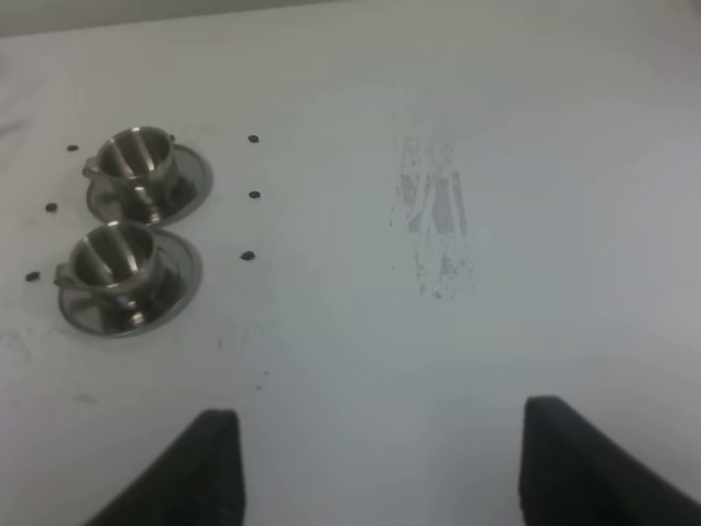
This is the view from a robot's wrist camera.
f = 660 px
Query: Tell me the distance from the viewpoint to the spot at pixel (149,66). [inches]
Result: 25.9 in
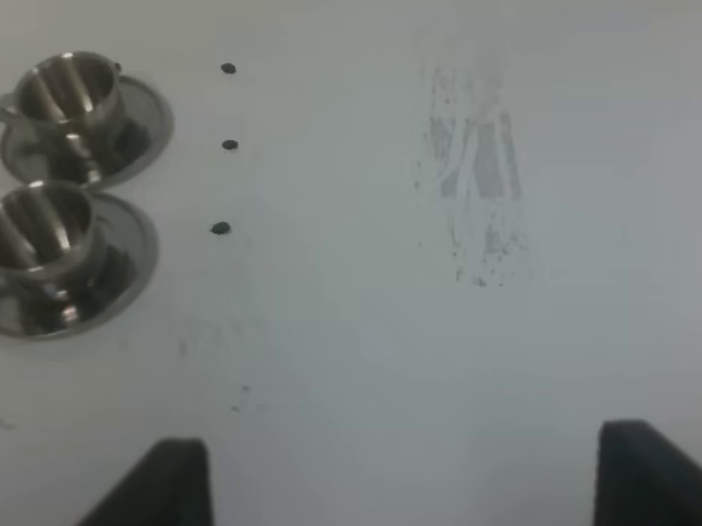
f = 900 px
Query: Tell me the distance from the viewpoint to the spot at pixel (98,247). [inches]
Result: 17.7 in
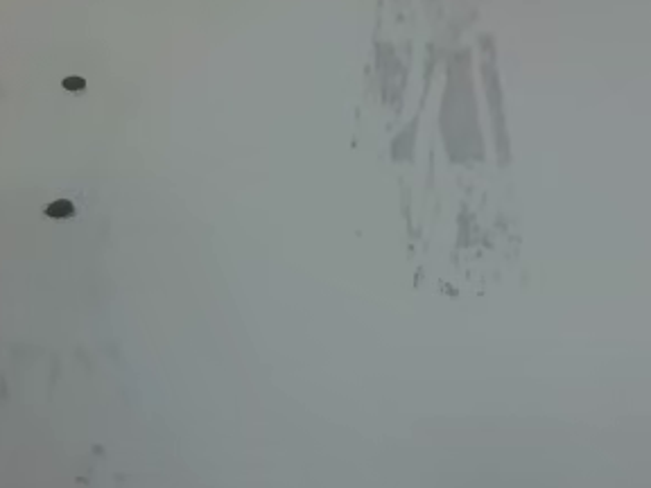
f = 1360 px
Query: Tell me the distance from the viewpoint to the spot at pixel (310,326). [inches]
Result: 17.3 in
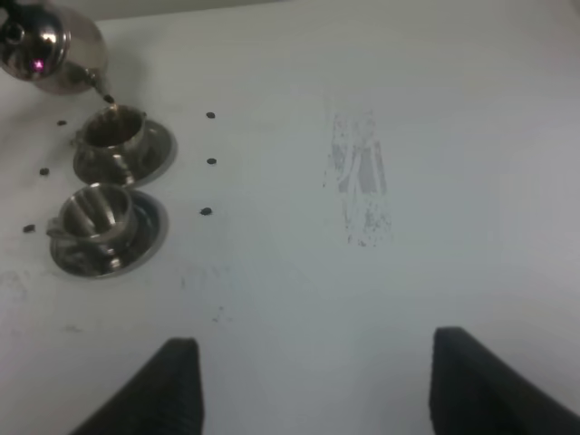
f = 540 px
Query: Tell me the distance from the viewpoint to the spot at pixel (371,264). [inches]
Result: 17.0 in
